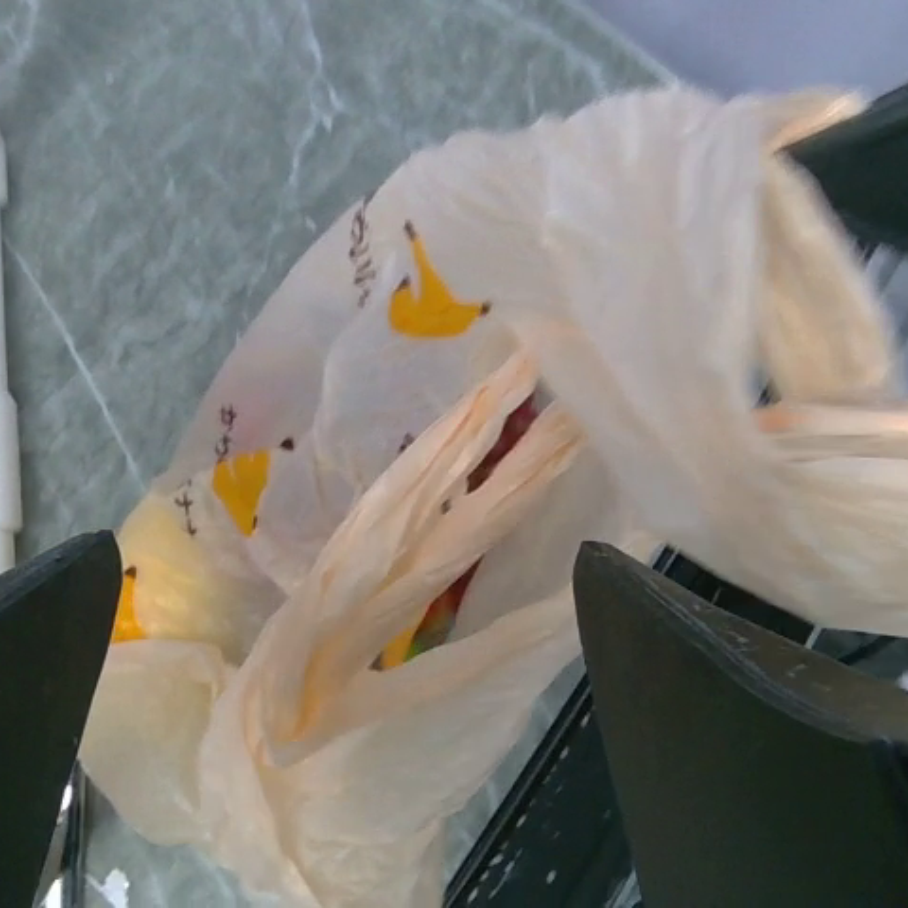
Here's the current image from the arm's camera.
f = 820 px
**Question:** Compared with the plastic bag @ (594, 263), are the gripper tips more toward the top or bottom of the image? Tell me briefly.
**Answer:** The gripper tips are nearer the bottom of the image than the plastic bag @ (594, 263).

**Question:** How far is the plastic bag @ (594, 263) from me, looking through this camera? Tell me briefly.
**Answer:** Estimated at 17.0 centimetres.

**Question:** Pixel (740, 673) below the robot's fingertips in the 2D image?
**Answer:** Yes.

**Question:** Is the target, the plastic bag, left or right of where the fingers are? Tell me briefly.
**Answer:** For the plastic bag, it's right.

